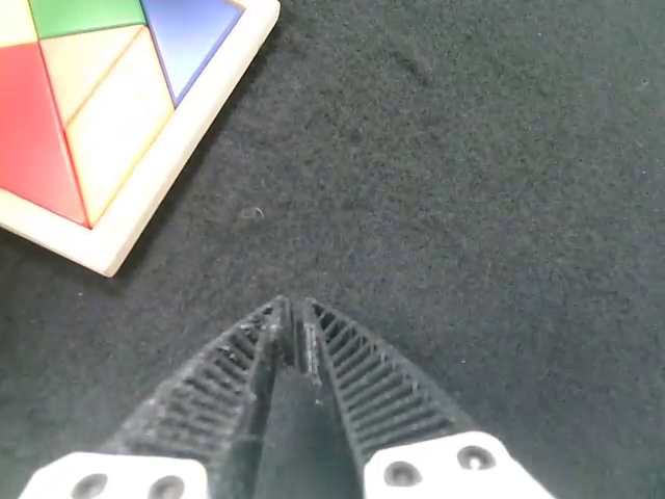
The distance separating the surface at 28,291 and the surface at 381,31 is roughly 164 mm.
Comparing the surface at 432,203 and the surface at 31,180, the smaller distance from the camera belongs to the surface at 31,180.
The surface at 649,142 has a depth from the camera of 214 mm.
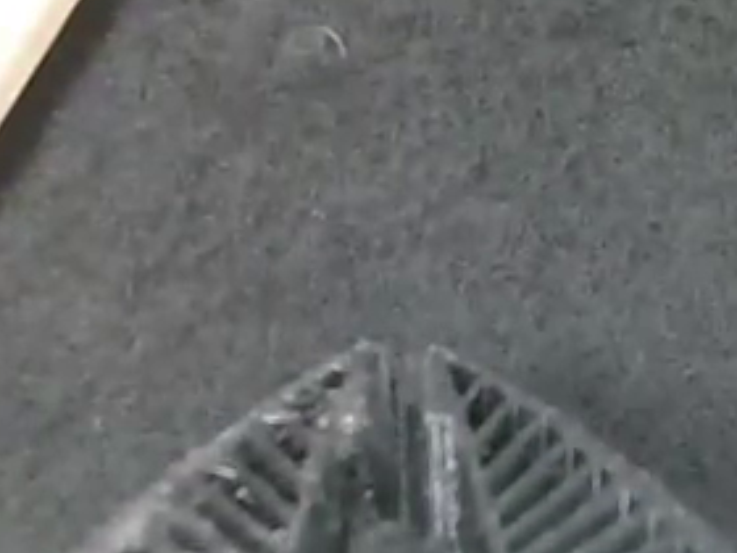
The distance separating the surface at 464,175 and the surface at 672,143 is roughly 30 mm.
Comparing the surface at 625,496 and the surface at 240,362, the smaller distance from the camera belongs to the surface at 625,496.
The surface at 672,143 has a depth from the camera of 164 mm.
